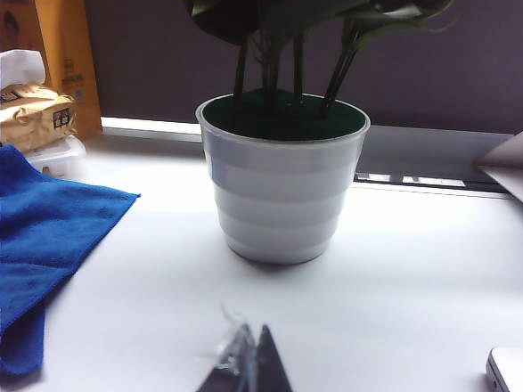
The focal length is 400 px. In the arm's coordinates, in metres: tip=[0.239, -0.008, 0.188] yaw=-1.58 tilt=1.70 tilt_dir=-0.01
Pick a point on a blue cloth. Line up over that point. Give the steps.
Blue cloth: pixel (44, 240)
Going straight down, the gripper lands: below the picture
Error right in the picture ≈ -0.224 m
Error up in the picture ≈ 0.263 m
Picture right, in the arm's axes = (cos(yaw), sin(yaw)) = (cos(-1.58), sin(-1.58)) = (-0.009, -1.000)
Picture up, in the arm's axes = (-sin(yaw), cos(yaw)) = (1.000, -0.009)
Move = error right · picture right + error up · picture up = -0.224 · (-0.009, -1.000) + 0.263 · (1.000, -0.009) = (0.265, 0.222) m
Target = tip + move = (0.239, -0.008) + (0.265, 0.222) = (0.504, 0.214) m
Length of the move = √(0.265² + 0.222²) = 0.346 m
Lined up before moving (within 0.02 m)? 0.346 ≥ 0.02, so no
